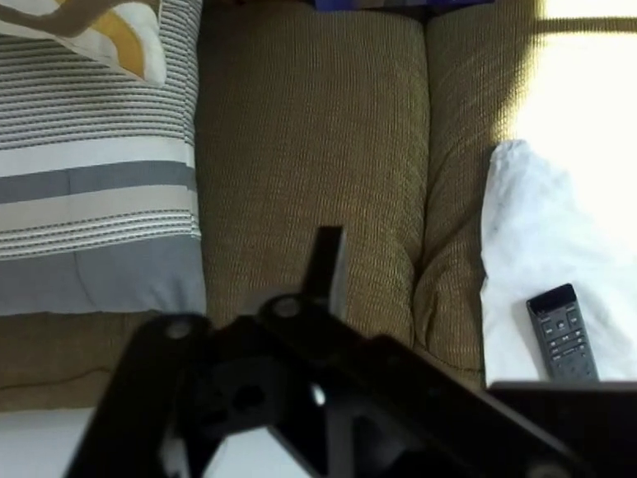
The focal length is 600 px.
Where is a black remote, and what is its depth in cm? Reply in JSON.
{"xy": [553, 307], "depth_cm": 54.9}
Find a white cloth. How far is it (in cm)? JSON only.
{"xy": [571, 233], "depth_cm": 55.7}
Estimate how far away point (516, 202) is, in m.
0.573
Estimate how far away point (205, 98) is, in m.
0.689
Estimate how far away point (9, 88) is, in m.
0.548
